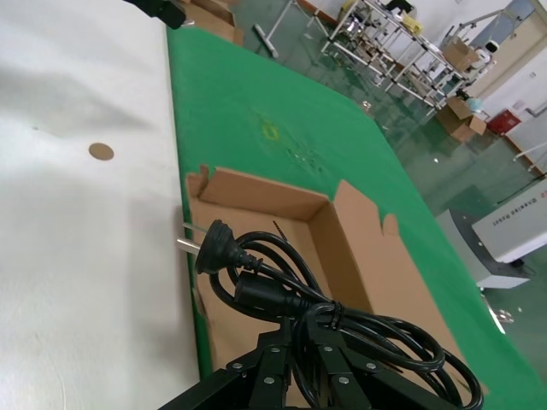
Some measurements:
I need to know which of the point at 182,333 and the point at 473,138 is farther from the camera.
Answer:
Between the point at 473,138 and the point at 182,333, the one that lies farther from the camera is the point at 473,138.
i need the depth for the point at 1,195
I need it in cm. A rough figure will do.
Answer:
The distance from the camera to the point at 1,195 is 29cm.
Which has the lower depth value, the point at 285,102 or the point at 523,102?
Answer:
Of the two, the point at 285,102 and the point at 523,102, the one nearest the camera is the point at 285,102.
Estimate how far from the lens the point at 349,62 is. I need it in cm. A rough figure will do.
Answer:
From the lens, the point at 349,62 is about 444cm away.
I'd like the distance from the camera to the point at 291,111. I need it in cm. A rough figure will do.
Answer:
The depth of the point at 291,111 is 69cm.
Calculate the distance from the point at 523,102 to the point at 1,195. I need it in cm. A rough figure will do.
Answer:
Measured in 3D, the distance from the point at 523,102 to the point at 1,195 is 724cm.
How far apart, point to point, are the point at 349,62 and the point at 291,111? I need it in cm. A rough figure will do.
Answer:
A string stretched from the point at 349,62 to the point at 291,111 would measure 424cm.
